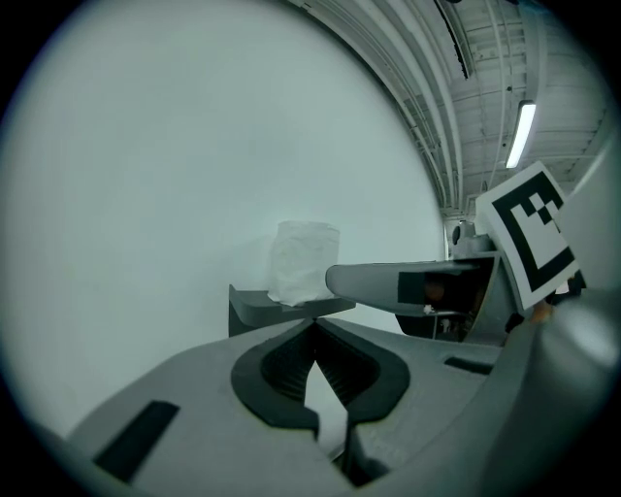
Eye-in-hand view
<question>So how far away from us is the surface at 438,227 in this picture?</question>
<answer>Around 171.0 cm</answer>
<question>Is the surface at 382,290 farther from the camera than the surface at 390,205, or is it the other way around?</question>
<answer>The surface at 390,205</answer>
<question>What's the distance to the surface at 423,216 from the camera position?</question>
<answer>Around 98.7 cm</answer>
